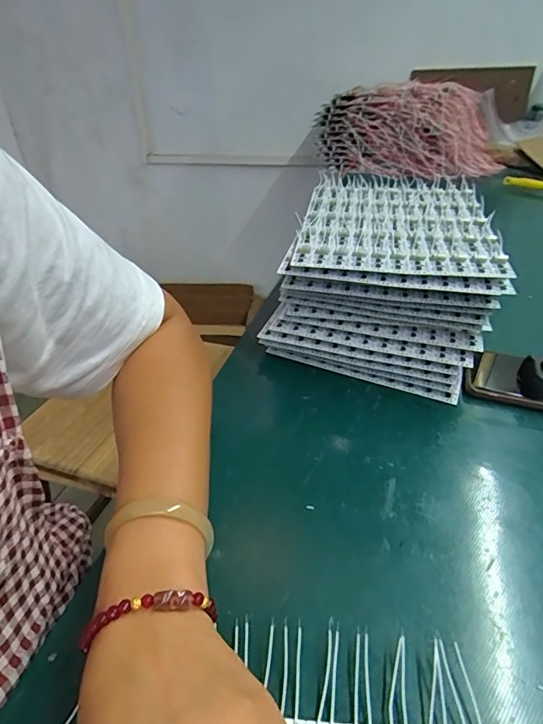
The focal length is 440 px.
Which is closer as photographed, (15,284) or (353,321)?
(15,284)

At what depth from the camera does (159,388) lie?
0.315m

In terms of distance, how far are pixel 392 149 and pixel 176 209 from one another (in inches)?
32.49

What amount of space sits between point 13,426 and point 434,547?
0.270 meters

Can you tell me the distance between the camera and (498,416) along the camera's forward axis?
1.328 ft

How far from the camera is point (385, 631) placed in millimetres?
256

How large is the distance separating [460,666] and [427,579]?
0.165 feet

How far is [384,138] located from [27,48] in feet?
3.611

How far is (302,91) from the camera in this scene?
1.093 meters

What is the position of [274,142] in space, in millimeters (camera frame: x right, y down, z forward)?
(8, -630, 1277)

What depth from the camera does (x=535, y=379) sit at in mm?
409

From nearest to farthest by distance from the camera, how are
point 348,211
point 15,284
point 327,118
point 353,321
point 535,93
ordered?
point 15,284 → point 353,321 → point 348,211 → point 327,118 → point 535,93

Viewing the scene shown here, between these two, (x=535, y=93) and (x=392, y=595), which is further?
(x=535, y=93)

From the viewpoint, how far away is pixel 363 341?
1.443 ft

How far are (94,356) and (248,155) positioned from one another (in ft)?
4.088

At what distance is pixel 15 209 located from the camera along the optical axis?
234 mm

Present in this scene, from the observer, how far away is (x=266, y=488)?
340 millimetres

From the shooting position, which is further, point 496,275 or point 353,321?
point 353,321

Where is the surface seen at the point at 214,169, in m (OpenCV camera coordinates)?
(-0.188, -0.632, 1.457)

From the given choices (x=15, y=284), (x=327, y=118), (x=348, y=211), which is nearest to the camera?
(x=15, y=284)

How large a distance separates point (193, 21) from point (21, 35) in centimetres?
51.2

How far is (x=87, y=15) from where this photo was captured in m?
1.235

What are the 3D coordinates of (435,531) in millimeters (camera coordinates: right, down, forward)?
(114, 118, 309)
